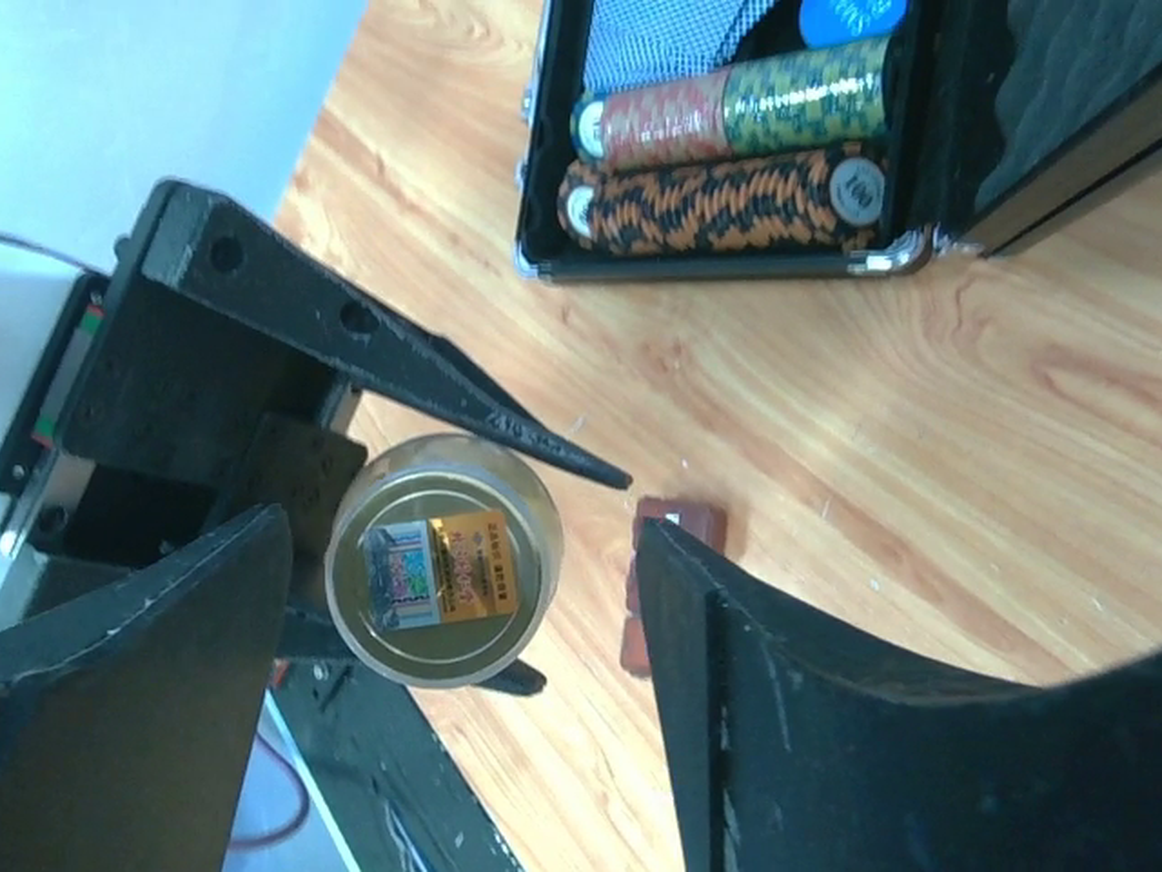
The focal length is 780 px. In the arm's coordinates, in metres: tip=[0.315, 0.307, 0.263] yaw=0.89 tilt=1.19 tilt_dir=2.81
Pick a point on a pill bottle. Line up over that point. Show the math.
Pill bottle: pixel (449, 527)
Spot straight below the gripper: (460, 525)
Error right in the image: about 0.007 m
Error up in the image: about -0.001 m
Image right, in the arm's axes = (cos(yaw), sin(yaw)) = (cos(0.89), sin(0.89)) = (0.629, 0.777)
Image up, in the arm's axes = (-sin(yaw), cos(yaw)) = (-0.777, 0.629)
Move = error right * image right + error up * image up = 0.007 * (0.629, 0.777) + (-0.001) * (-0.777, 0.629) = (0.005, 0.005) m
New position = tip + move = (0.315, 0.307) + (0.005, 0.005) = (0.320, 0.312) m
Distance to move = sqrt(0.005^2 + 0.005^2) = 0.007 m
Already lined up (within 0.02 m)? 0.007 < 0.02, so yes
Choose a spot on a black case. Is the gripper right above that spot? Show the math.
Black case: pixel (1148, 104)
Spot straight below the gripper: (460, 525)
Error right in the image: about 0.110 m
Error up in the image: about 0.087 m
Image right, in the arm's axes = (cos(yaw), sin(yaw)) = (cos(0.89), sin(0.89)) = (0.629, 0.777)
Image up, in the arm's axes = (-sin(yaw), cos(yaw)) = (-0.777, 0.629)
Move = error right * image right + error up * image up = 0.110 * (0.629, 0.777) + 0.087 * (-0.777, 0.629) = (0.002, 0.140) m
New position = tip + move = (0.315, 0.307) + (0.002, 0.140) = (0.317, 0.447) m
Distance to move = sqrt(0.002^2 + 0.140^2) = 0.140 m
Lined up (within 0.02 m)? 0.140 >= 0.02, so no
